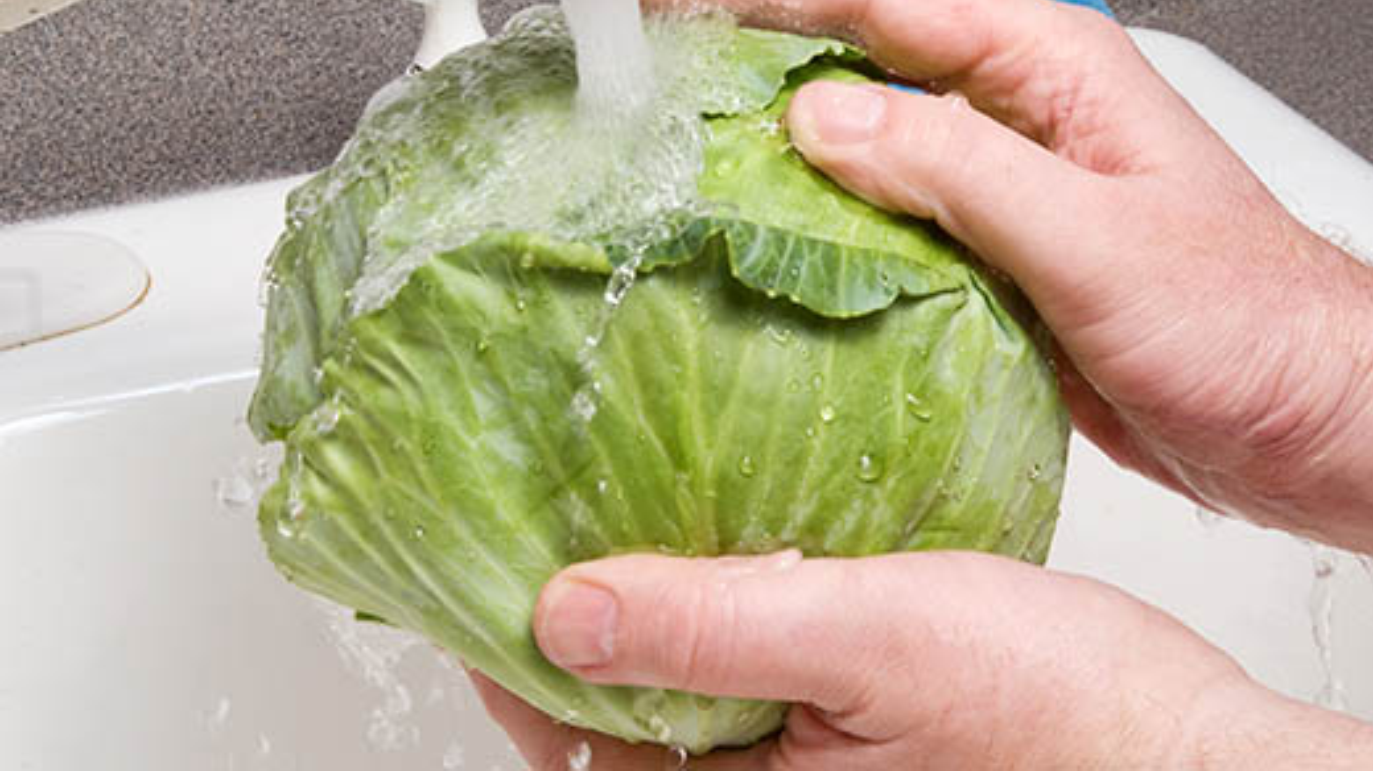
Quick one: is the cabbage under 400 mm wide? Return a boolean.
True
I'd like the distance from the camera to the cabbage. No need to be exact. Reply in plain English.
The cabbage is at a depth of 573 mm.
